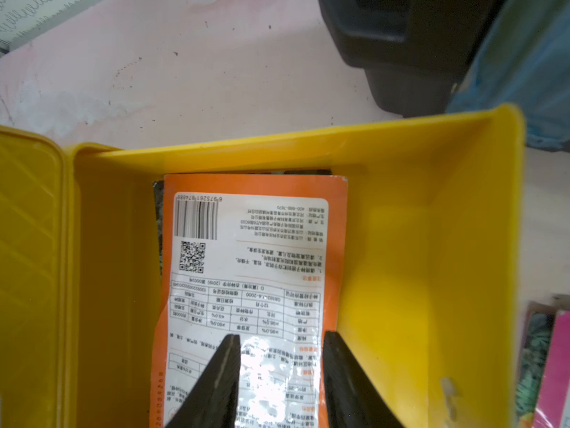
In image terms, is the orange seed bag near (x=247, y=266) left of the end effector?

yes

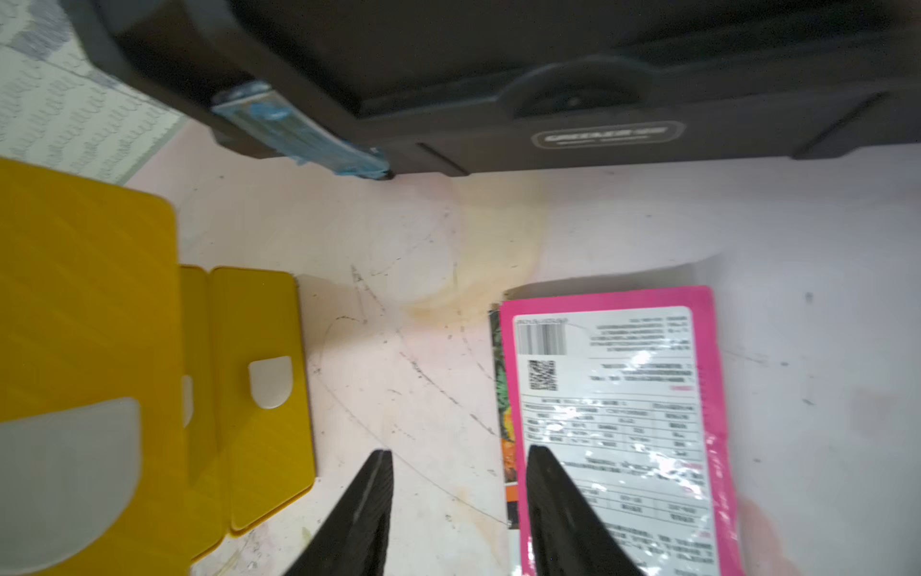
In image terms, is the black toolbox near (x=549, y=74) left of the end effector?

no

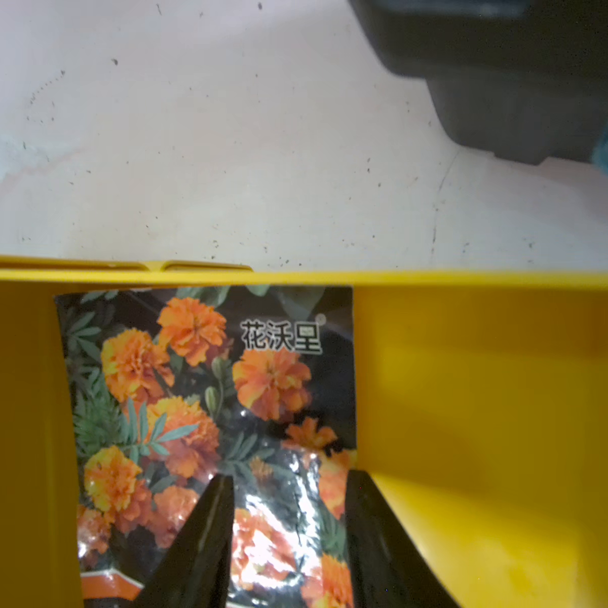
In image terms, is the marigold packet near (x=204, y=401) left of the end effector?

yes

